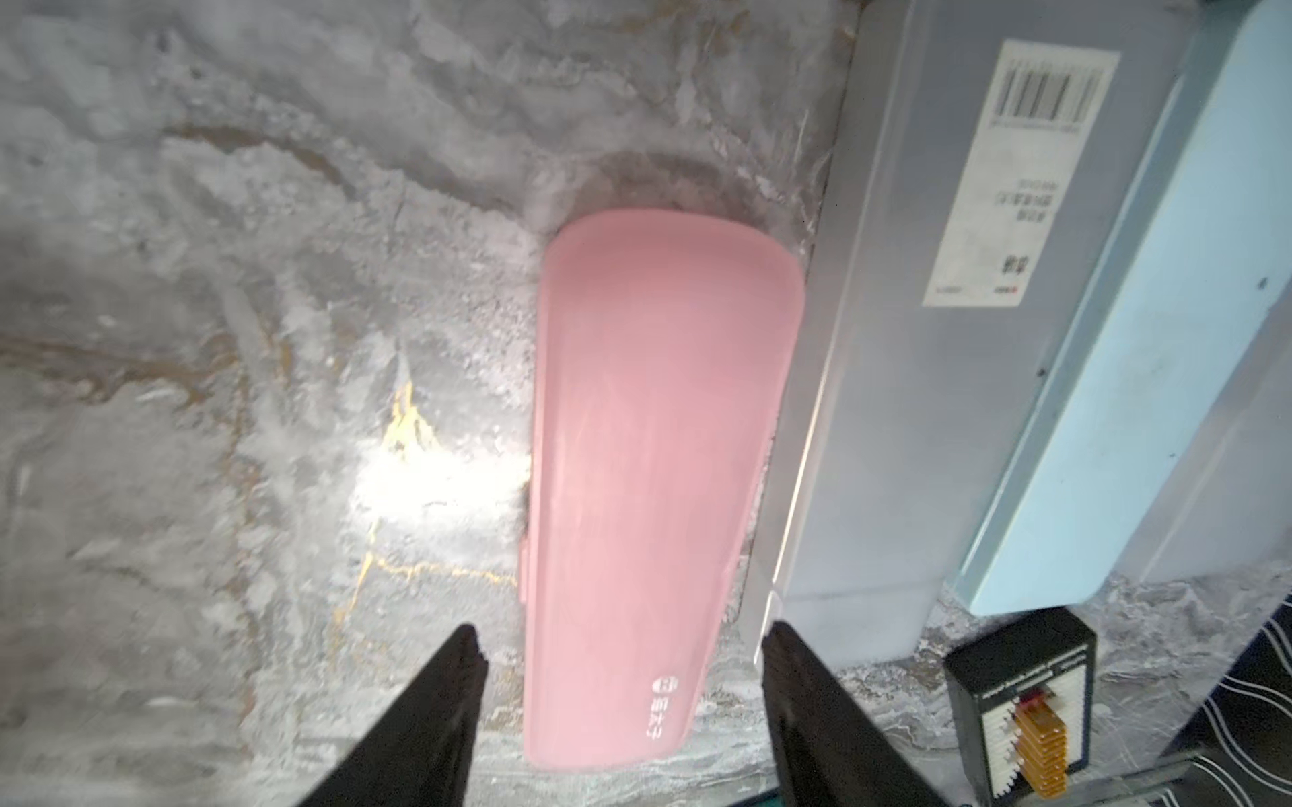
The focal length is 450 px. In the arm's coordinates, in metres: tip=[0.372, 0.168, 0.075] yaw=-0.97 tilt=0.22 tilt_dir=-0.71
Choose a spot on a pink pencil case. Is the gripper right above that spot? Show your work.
Pink pencil case: pixel (657, 454)
Spot straight below the gripper: (599, 510)
Gap right in the image ≈ 0.018 m
Gap up in the image ≈ 0.018 m
Image right, in the arm's axes = (cos(yaw), sin(yaw)) = (cos(-0.97), sin(-0.97)) = (0.565, -0.825)
Image up, in the arm's axes = (-sin(yaw), cos(yaw)) = (0.825, 0.565)
Move = gap right × image right + gap up × image up = 0.018 × (0.565, -0.825) + 0.018 × (0.825, 0.565) = (0.025, -0.005) m
Goal = tip + move = (0.372, 0.168) + (0.025, -0.005) = (0.397, 0.163) m
Length of the move = √(0.025² + (-0.005)²) = 0.025 m
Lined up (within 0.02 m)? 0.025 ≥ 0.02, so no
